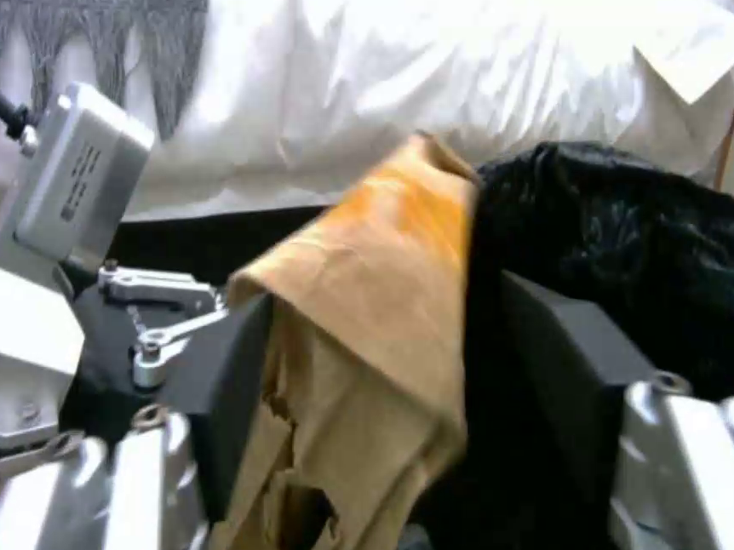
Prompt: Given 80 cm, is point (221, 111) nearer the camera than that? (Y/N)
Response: Y.

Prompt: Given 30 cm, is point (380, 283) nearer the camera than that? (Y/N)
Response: Y.

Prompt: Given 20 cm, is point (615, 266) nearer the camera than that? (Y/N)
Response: Y.

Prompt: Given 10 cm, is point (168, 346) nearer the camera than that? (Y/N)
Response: N.

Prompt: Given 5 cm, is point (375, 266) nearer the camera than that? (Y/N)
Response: N.

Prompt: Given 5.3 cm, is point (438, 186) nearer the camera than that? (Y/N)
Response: N.

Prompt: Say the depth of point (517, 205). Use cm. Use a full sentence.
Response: Looking through the camera, point (517, 205) is about 15.8 cm away.

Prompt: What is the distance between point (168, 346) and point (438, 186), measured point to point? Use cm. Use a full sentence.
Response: Point (168, 346) and point (438, 186) are 11.0 cm apart.

